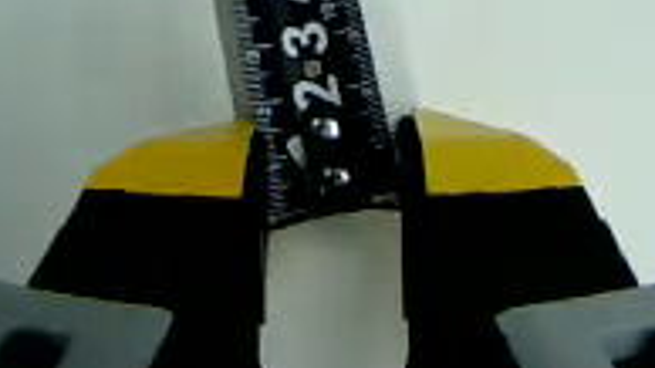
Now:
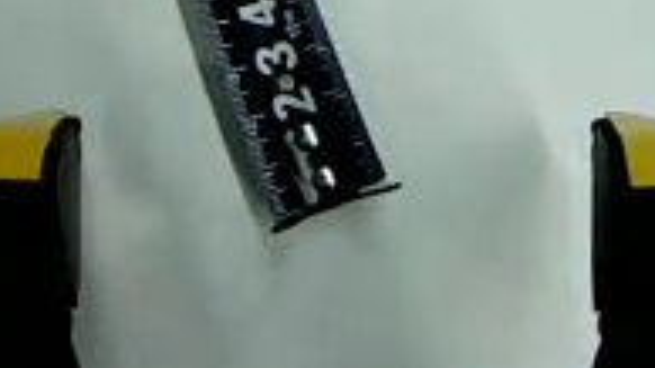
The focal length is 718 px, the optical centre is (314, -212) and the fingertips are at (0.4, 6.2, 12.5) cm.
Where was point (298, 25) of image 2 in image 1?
[334, 5]
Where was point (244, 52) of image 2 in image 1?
[271, 28]
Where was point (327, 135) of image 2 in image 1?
[348, 132]
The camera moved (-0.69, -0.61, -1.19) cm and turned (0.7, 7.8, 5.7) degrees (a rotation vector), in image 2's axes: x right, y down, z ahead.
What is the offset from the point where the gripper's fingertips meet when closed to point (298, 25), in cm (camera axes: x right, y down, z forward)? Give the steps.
Same point in image 1: (334, 5)
Lens distortion: small
Corrected for the turn = (334, 5) rotated by (-0.7, -7.8, -5.7) degrees = (258, 17)
Disparity in x = 258 - 298 = -40 px
Pixels from centre = 258 - 314 = -56 px
Depth = (focal length * move right - pixels from centre * move ahead) / disparity = (718 * (-0.69) - (-56) * (-1.19)) / (-40) = (-495.42 - 66.64) / (-40) = -562.06 / (-40) = 14.1 cm
Right of the camera = (x - centre x) * depth / focal length = (298 - 314) * 14.1 / 718 = -0.3 cm
Down from the camera = (y - centre y) * depth / focal length = (25 - (-212)) * 14.1 / 718 = 4.7 cm
Offset = (right, down, depth) - fingertips = (-0.3, 4.7, 14.1) - (0.4, 6.2, 12.5) = (-0.7, -1.5, 1.6) cm
Between the fingers? no
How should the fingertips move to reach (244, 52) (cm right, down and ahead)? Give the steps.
Same point in image 1: (271, 28)
Lens distortion: large, but it mostly cancels out here
Corrected for the turn = (271, 28) rotated by (-0.7, -7.8, -5.7) degrees = (196, 50)
Disparity in x = 196 - 244 = -48 px
Pixels from centre = 196 - 314 = -118 px
Depth = (focal length * move right - pixels from centre * move ahead) / disparity = (718 * (-0.69) - (-118) * (-1.19)) / (-48) = (-495.42 - 140.42) / (-48) = -635.84 / (-48) = 13.2 cm
Right of the camera ≈ -1.4 cm
Down from the camera ≈ 5.1 cm
Offset = (right, down, depth) - fingertips = (-1.4, 5.1, 13.2) - (0.4, 6.2, 12.5) = (-1.8, -1.1, 0.7) cm
Between the fingers? maybe
